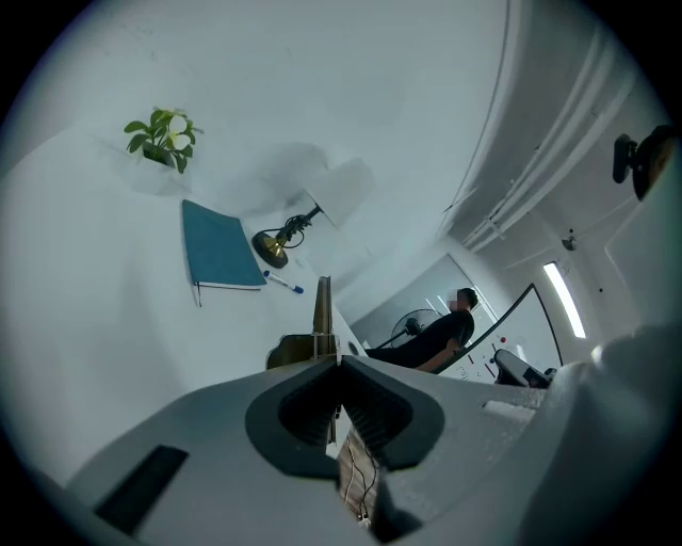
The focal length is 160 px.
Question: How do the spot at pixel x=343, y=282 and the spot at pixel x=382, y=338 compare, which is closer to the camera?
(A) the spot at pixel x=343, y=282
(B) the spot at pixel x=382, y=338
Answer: (A)

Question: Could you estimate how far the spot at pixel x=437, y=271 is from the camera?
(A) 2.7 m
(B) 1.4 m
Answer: (A)

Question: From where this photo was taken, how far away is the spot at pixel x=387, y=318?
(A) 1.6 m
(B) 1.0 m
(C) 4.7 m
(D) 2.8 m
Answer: (D)

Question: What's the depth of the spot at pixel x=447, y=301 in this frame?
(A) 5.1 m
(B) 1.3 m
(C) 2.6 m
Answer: (C)

